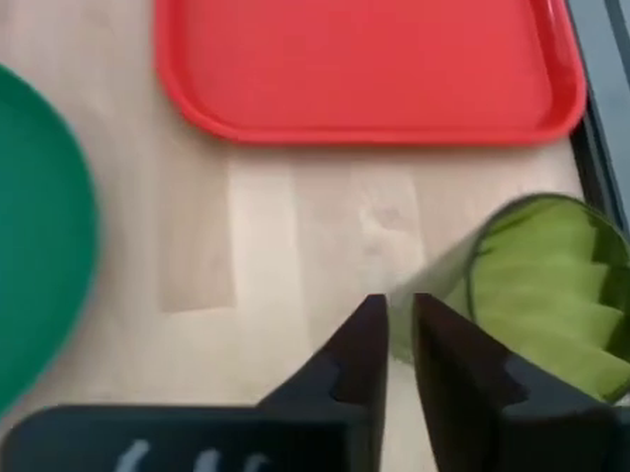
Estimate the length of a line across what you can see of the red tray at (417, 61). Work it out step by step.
Actual size ≈ 33.9 cm
Edge pixels: (157, 60), (579, 60)
Size in pixels = 579 - 157 = 422 px
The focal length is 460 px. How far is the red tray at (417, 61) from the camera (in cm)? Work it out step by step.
Distance from the camera = focal length * actual size / size in pixels = 460 * 33.9 / 422 = 37.0 cm
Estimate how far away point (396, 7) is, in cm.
38.8
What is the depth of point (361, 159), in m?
0.345
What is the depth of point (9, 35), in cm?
30.5
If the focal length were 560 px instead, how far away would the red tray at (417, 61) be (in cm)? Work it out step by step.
Distance from the camera = focal length * actual size / size in pixels = 560 * 33.9 / 422 = 45.0 cm
